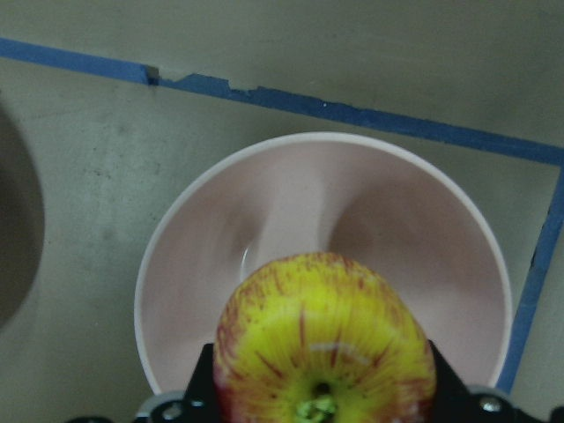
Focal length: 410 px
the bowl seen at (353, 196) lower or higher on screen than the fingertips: higher
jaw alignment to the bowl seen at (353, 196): 2.3 centimeters to the right; 6.1 centimeters up
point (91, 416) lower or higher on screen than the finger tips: lower
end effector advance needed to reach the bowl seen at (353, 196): 5.6 centimeters
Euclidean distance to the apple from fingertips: 4.7 centimeters
